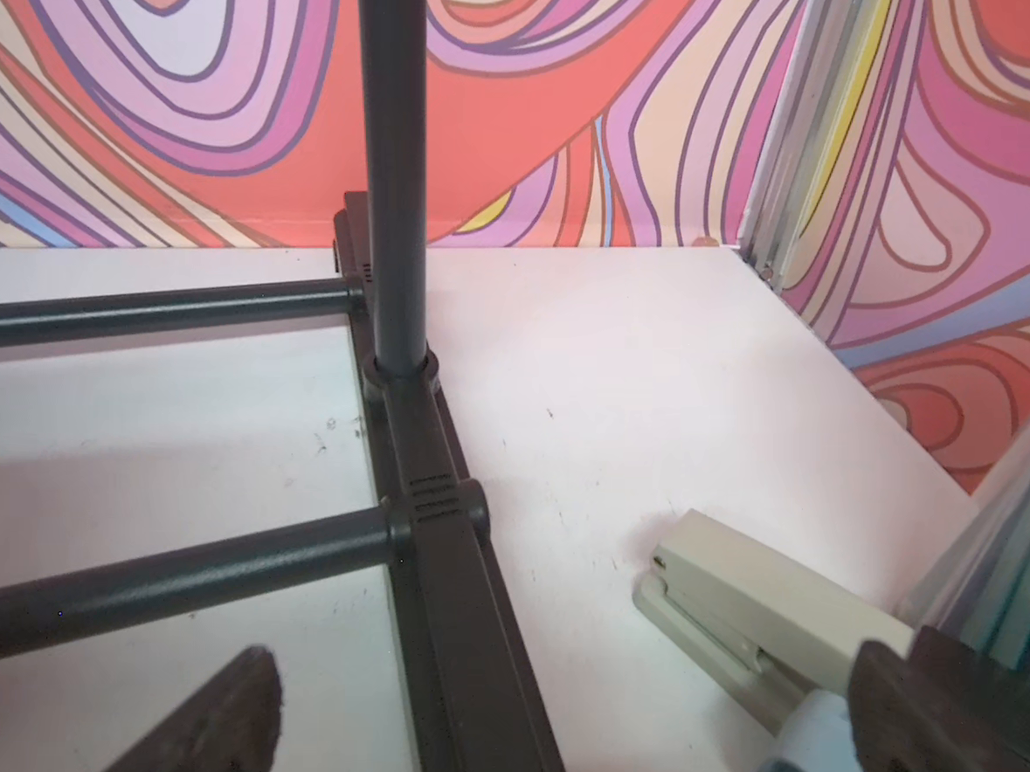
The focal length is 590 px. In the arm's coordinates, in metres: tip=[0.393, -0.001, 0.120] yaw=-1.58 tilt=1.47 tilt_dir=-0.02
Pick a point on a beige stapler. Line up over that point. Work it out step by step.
Beige stapler: at (756, 598)
Where the gripper would land: below the image
Gap right in the image ≈ 0.069 m
Gap up in the image ≈ 0.067 m
Image right, in the arm's axes = (cos(yaw), sin(yaw)) = (cos(-1.58), sin(-1.58)) = (-0.009, -1.000)
Image up, in the arm's axes = (-sin(yaw), cos(yaw)) = (1.000, -0.009)
Move = gap right × image right + gap up × image up = 0.069 × (-0.009, -1.000) + 0.067 × (1.000, -0.009) = (0.066, -0.070) m
New position = tip + move = (0.393, -0.001) + (0.066, -0.070) = (0.459, -0.071) m
Length of the move = √(0.066² + (-0.070)²) = 0.096 m
Already lined up (within 0.02 m)? 0.096 ≥ 0.02, so no
